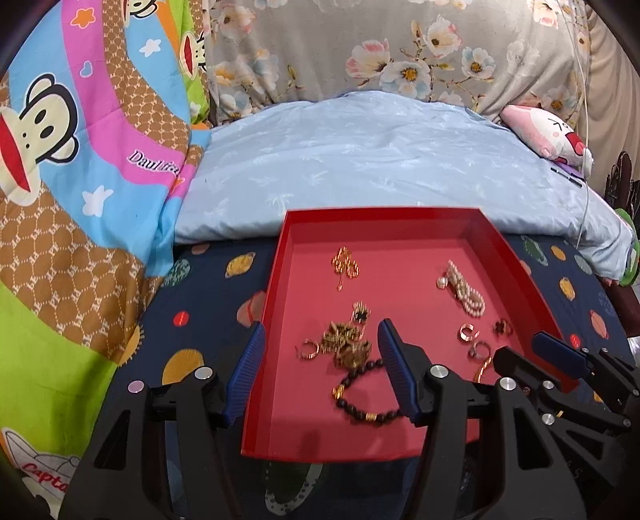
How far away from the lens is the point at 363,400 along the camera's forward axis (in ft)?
0.525

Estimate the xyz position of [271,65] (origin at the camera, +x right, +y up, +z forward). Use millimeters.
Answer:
(-189, 760, 725)

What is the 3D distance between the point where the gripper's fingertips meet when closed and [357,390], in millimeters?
79

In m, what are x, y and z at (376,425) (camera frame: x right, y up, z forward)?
(0.040, -0.118, 0.144)

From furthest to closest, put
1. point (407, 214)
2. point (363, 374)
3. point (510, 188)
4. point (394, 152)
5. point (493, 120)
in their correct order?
1. point (493, 120)
2. point (394, 152)
3. point (510, 188)
4. point (407, 214)
5. point (363, 374)

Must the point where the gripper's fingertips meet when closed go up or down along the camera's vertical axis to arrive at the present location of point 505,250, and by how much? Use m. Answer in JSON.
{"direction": "up", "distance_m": 0.045}

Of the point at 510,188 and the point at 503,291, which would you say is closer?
the point at 503,291

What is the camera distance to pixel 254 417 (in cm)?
12.5

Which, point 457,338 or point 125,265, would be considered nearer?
point 457,338

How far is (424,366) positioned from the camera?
79 millimetres

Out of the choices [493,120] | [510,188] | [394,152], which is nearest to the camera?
[510,188]

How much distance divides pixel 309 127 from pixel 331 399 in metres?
0.651

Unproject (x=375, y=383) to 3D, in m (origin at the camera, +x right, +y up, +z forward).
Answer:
(0.043, -0.095, 0.170)

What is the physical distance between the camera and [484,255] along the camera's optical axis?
24.7cm

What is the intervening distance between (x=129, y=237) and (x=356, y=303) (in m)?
0.279

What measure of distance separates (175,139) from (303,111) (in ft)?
1.673

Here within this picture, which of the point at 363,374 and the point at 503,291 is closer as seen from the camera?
the point at 363,374

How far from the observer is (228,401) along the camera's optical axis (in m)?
0.066

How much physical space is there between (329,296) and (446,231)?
171 millimetres

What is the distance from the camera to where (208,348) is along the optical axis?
0.201 meters

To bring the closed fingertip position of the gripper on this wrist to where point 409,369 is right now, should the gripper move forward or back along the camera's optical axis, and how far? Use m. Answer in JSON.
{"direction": "back", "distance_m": 0.054}

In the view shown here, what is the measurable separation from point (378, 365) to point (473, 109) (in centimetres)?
115.1

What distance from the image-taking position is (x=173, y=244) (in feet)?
1.001

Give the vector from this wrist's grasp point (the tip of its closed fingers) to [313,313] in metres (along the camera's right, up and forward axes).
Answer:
(-0.006, -0.015, 0.095)

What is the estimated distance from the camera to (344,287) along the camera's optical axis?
0.809 feet

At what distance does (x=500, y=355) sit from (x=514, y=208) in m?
0.297

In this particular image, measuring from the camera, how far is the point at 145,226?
0.257 m
